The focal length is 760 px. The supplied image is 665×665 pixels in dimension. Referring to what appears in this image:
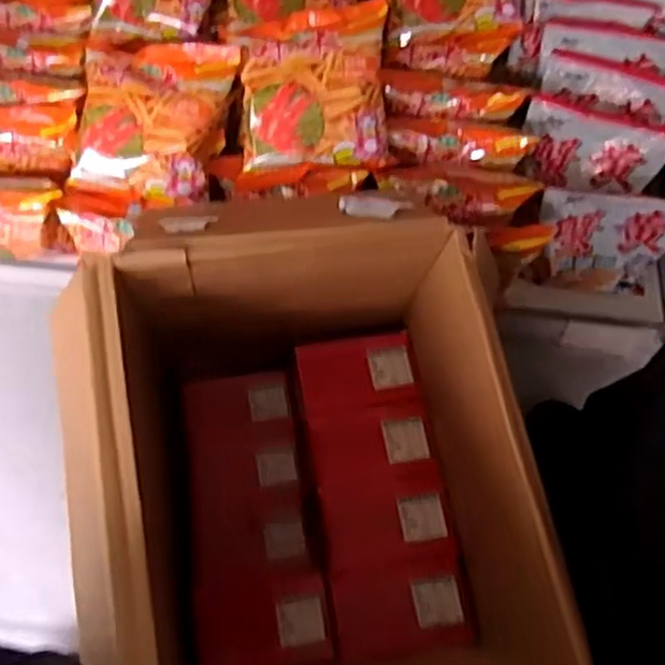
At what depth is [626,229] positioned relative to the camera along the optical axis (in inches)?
27.62

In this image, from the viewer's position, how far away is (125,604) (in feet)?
1.452

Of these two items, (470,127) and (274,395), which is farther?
(274,395)

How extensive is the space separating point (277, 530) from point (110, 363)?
31.3cm

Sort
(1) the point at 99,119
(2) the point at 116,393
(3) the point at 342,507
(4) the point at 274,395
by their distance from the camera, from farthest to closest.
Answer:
(4) the point at 274,395 > (3) the point at 342,507 > (1) the point at 99,119 > (2) the point at 116,393

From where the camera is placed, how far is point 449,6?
0.665m

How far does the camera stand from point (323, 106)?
61.3cm

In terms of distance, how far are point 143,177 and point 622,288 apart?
457 millimetres

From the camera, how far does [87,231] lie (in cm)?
63.9

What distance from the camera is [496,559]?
55.9cm

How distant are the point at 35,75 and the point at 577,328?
58.1 cm

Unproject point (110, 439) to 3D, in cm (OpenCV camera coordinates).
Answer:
(-13.7, 6.3, 47.0)

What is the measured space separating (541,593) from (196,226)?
1.028 feet

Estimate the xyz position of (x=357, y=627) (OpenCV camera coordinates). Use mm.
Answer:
(15, 221, 643)

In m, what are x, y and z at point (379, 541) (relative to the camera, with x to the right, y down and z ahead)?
(0.034, 0.163, 0.661)

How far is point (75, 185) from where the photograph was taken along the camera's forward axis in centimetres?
63.0

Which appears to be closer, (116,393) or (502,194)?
(116,393)

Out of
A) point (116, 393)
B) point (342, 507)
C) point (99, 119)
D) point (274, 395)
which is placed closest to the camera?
point (116, 393)

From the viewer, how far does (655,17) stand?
73.0 centimetres

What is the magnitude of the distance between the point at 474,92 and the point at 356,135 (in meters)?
0.135

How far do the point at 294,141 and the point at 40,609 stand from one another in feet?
1.677

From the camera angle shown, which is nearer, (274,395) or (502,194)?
(502,194)

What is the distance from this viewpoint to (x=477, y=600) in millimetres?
635
